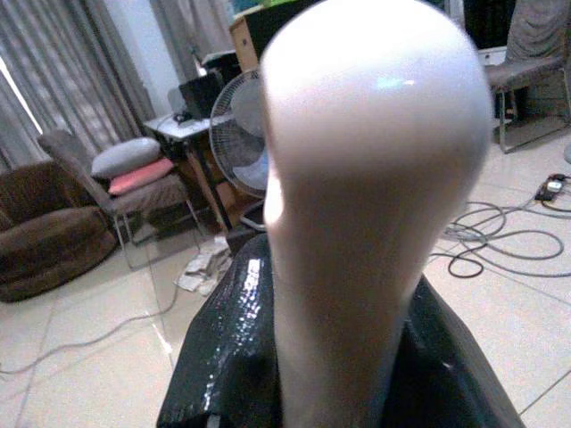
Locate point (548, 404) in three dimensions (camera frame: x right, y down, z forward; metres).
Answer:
(0.564, 0.408, 0.790)

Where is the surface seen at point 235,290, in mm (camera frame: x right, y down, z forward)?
(-9, 13, 64)

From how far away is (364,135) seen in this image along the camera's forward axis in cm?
4.8

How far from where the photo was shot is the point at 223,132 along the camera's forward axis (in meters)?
1.122

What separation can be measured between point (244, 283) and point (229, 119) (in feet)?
3.644

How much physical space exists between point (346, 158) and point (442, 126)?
0.045ft

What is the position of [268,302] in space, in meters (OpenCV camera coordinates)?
(-0.003, 0.014, 0.060)

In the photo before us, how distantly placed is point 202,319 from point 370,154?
0.042m

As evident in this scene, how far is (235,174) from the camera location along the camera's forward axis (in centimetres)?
116.2

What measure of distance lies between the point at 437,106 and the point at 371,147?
11 mm

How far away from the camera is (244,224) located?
4.193 ft

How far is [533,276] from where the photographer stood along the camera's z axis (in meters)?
1.067

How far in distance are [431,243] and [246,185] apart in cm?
113.4

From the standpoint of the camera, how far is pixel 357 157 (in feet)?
0.160

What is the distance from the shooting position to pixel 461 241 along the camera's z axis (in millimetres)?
1297

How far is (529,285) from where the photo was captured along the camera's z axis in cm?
104.1

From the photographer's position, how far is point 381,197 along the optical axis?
0.052 meters
